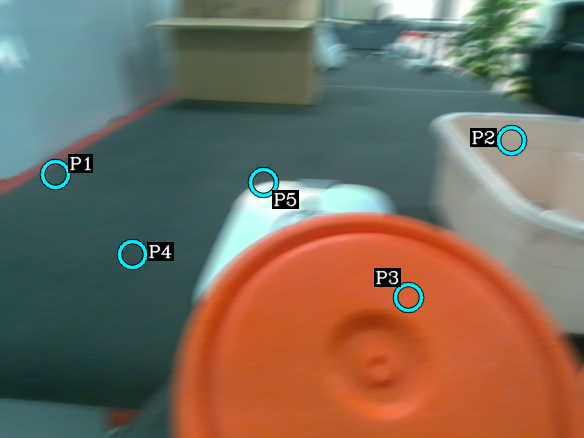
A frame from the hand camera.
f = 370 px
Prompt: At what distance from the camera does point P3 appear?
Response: Roughly 0.078 meters from the viewpoint.

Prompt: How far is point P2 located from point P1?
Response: roughly 0.812 meters

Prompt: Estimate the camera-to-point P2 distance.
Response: Roughly 0.547 meters from the viewpoint.

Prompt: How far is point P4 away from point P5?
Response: Close to 0.287 meters.

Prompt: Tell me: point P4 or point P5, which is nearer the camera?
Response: Point P4 is the nearer one.

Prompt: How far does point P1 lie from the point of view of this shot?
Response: Maybe 0.713 meters.

